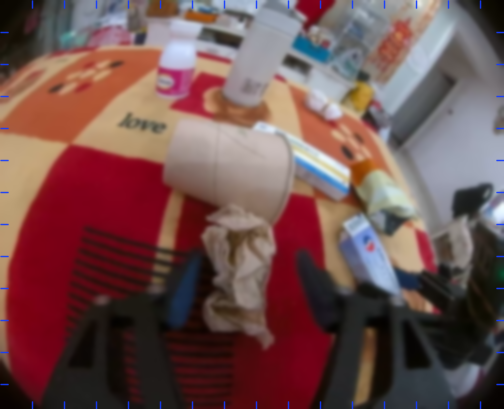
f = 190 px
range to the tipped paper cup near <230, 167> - 4.9 inches
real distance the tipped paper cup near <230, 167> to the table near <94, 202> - 4.3 inches
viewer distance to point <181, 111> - 8.0 inches
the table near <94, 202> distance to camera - 4.6 inches
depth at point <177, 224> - 5.3 inches
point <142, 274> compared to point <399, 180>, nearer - Point <142, 274>
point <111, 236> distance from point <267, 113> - 10.1 inches
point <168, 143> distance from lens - 6.7 inches
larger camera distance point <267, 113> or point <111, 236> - Point <267, 113>
